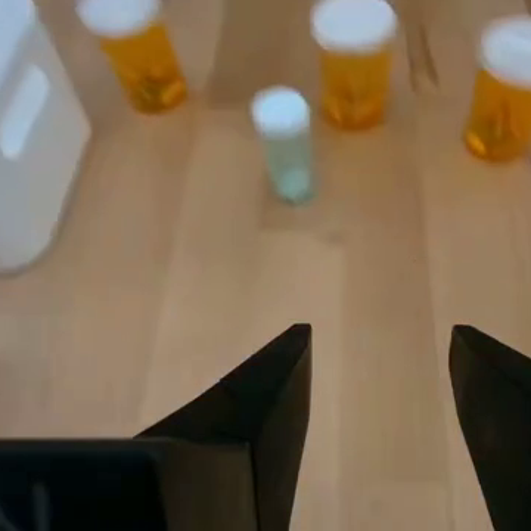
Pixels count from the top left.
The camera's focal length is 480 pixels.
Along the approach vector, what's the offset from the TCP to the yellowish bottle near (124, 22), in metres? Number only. 0.200
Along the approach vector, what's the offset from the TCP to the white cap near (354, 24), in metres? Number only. 0.186
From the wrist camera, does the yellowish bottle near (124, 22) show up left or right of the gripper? left
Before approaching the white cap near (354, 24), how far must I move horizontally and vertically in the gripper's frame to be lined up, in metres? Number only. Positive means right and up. -0.002, 0.092
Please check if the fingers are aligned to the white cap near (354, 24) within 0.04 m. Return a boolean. false
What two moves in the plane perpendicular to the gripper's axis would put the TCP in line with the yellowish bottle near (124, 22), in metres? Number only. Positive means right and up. -0.130, 0.095
